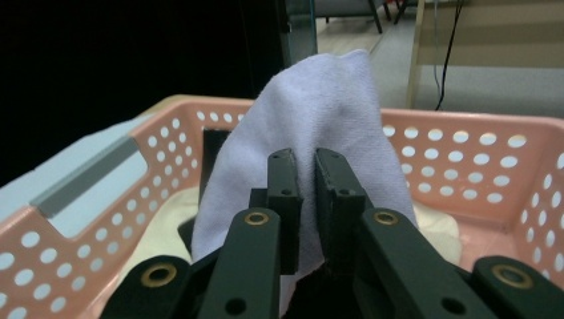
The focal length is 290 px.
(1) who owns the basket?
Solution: Can't tell who owns it from a photo.
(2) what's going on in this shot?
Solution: A dark two-fingered gripper is at a pale lilac cloth, with a pink plastic basket with round holes around it.
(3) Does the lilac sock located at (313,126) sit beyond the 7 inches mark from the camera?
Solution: No
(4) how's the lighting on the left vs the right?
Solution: Upper left very dark, right brighter
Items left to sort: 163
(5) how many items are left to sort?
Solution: 163 items
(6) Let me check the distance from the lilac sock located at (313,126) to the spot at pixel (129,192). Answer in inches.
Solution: Roughly 7.0 inches
